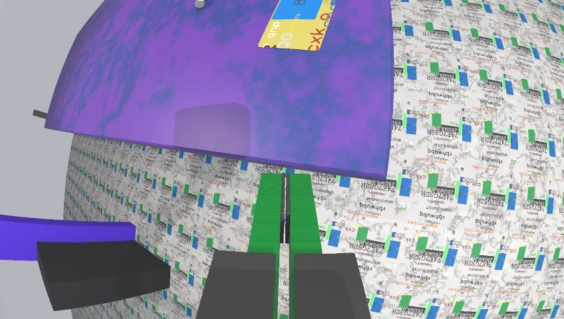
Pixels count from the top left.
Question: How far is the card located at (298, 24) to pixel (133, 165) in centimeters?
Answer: Somewhere around 196.6 cm.

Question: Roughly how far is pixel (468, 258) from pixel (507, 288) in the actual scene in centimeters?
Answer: Approximately 28.7 cm.

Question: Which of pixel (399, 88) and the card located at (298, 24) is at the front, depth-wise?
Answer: It's the card located at (298, 24).

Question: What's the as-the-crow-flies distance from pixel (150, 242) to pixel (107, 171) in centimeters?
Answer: Roughly 109.2 cm in a straight line.

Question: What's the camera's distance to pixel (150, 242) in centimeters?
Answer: I'd say 141.8 cm.

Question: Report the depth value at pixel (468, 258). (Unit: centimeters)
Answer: Maybe 64.9 cm.

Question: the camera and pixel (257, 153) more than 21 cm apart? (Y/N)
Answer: N

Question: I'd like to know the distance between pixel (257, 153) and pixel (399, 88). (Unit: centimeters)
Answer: Around 96.3 cm, point to point.

